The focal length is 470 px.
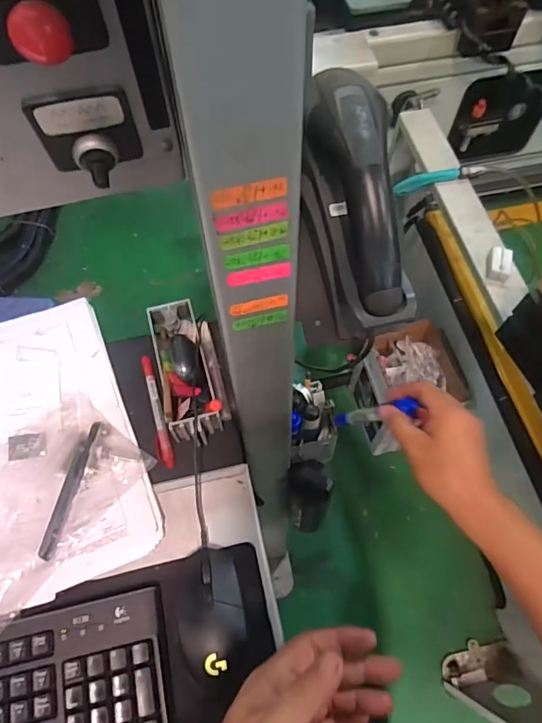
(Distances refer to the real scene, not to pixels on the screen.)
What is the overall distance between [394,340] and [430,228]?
1.128ft

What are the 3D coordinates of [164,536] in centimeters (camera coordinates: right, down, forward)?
(-10.4, 17.2, 46.4)

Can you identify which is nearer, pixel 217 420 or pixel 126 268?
pixel 217 420

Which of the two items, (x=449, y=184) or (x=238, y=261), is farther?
(x=449, y=184)

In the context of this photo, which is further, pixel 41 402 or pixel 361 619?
pixel 361 619

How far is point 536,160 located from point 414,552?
4.800 ft

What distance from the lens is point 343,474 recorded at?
1547 mm

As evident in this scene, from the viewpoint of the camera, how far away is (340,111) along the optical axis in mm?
331

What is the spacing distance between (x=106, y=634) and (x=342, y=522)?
3.964 ft

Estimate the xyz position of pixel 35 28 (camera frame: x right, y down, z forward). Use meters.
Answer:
(-0.111, -0.158, 0.224)

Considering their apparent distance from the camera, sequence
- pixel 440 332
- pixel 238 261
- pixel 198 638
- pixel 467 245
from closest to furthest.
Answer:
pixel 238 261 → pixel 198 638 → pixel 467 245 → pixel 440 332

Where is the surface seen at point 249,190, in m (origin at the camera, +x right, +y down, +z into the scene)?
(-0.012, -0.096, 0.265)

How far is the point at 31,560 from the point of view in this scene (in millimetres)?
430

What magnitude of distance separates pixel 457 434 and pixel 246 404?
0.20 metres

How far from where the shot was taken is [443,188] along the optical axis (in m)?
1.11

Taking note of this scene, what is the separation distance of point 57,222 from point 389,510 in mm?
1734

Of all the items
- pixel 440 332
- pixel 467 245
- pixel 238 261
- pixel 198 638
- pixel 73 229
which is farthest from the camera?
pixel 73 229

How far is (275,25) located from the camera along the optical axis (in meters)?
0.20

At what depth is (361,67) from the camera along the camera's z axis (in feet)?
4.01

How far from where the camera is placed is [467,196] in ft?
3.63

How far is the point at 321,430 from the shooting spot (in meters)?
0.70

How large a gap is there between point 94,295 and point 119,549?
1714 mm

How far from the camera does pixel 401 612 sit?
1.40 metres
